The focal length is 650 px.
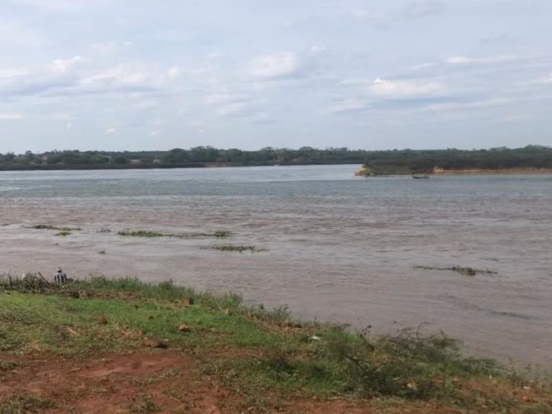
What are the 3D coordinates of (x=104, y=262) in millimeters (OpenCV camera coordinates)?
(-5834, 1907, 21871)

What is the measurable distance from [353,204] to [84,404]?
45852 mm

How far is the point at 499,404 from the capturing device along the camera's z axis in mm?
7349

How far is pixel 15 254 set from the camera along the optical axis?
950 inches

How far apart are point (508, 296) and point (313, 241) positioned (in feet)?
39.9

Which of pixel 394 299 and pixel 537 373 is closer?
pixel 537 373

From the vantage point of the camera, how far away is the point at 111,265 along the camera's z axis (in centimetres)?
2132

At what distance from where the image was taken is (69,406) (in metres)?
6.24

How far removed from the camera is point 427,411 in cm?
664

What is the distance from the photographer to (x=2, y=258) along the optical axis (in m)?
22.9

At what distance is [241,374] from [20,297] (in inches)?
232

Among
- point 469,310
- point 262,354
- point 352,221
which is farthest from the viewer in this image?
point 352,221

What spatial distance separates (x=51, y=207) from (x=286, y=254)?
34144 millimetres

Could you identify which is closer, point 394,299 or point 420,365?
point 420,365

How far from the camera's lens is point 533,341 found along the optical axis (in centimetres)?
1181

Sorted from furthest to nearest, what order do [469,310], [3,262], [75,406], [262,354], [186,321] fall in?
[3,262] > [469,310] > [186,321] > [262,354] > [75,406]

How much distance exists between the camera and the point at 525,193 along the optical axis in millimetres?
64703

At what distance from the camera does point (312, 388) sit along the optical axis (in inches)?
280

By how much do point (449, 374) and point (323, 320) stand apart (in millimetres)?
4698

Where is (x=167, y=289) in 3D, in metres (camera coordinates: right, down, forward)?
(-2.38, 1.81, 14.03)

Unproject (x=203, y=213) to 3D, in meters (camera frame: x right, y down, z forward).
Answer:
(-5.01, 0.44, 44.35)

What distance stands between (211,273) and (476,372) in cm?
1148

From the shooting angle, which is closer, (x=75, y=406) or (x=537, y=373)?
(x=75, y=406)
